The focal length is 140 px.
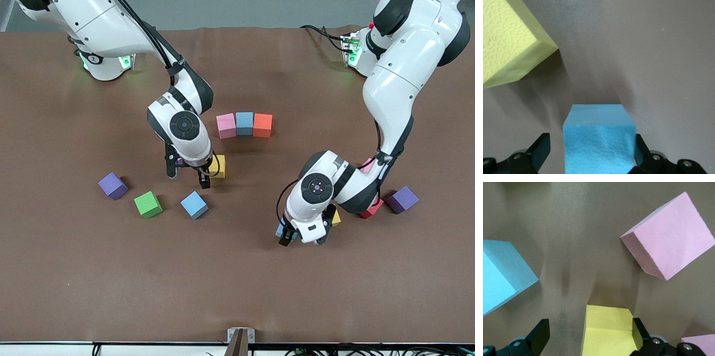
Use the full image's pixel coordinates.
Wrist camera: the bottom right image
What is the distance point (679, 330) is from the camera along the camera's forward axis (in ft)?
0.70

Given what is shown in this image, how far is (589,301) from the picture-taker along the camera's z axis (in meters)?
0.20

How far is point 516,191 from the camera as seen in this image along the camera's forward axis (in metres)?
0.17

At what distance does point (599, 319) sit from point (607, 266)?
7.1 centimetres

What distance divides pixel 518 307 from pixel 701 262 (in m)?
0.27

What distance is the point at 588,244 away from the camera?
7.28 inches

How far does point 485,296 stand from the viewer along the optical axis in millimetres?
127

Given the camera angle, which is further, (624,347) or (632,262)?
(632,262)

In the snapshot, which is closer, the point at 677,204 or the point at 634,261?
the point at 677,204

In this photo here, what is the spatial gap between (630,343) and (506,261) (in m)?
0.15

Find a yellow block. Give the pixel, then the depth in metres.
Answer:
[608,330], 0.137 metres

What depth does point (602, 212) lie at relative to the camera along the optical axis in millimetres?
180

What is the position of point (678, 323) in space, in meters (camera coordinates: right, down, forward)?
(0.118, 0.082, 0.210)

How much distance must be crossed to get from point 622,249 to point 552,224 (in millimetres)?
97

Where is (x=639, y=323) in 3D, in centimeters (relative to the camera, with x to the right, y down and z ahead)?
(3.8, 5.1, 13.4)

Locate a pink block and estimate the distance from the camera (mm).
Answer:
[669, 240], 133 mm

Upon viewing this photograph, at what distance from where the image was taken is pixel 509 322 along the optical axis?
194 mm

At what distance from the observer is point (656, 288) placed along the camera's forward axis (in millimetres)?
200

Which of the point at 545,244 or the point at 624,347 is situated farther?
the point at 545,244
